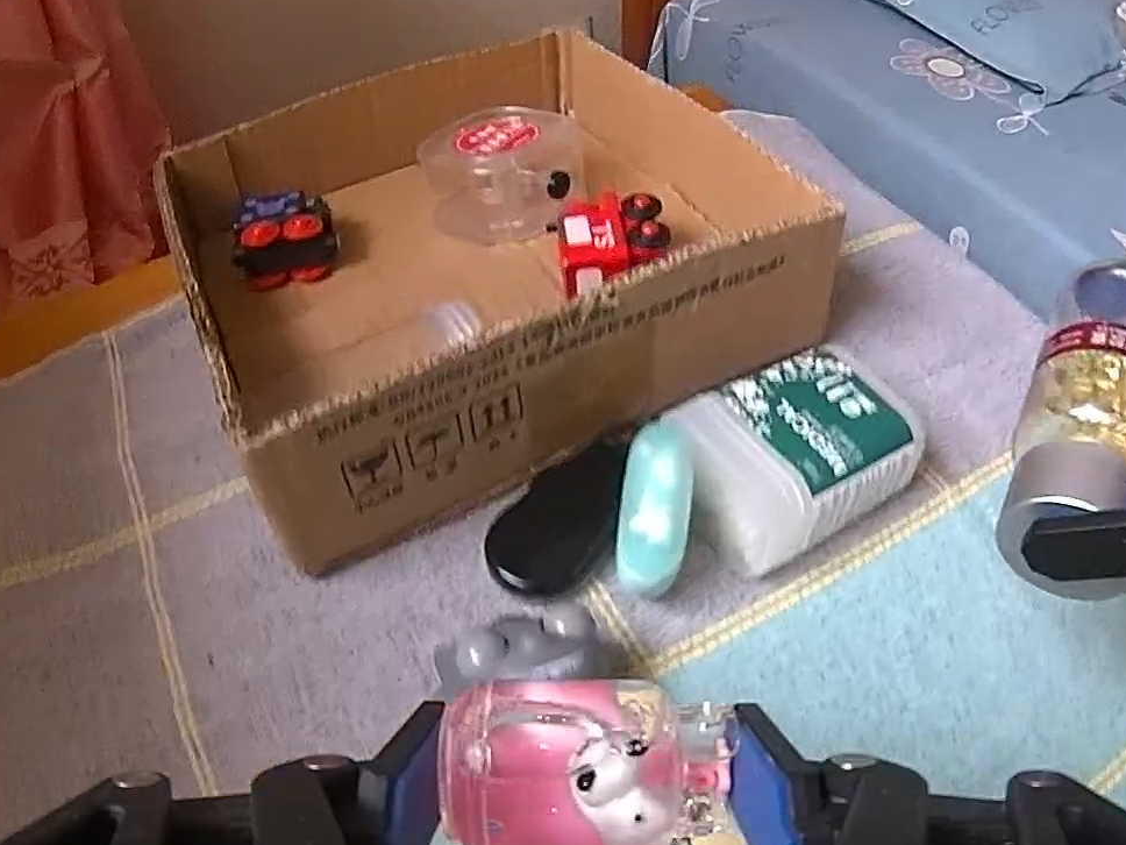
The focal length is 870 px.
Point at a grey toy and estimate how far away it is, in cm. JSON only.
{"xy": [554, 646], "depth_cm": 25.7}
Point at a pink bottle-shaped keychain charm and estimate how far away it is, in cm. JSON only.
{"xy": [579, 772], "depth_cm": 12.4}
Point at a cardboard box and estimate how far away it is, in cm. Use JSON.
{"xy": [366, 431], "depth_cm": 27.7}
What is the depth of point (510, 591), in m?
0.307
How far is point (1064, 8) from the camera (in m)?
0.872
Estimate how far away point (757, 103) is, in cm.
93.1
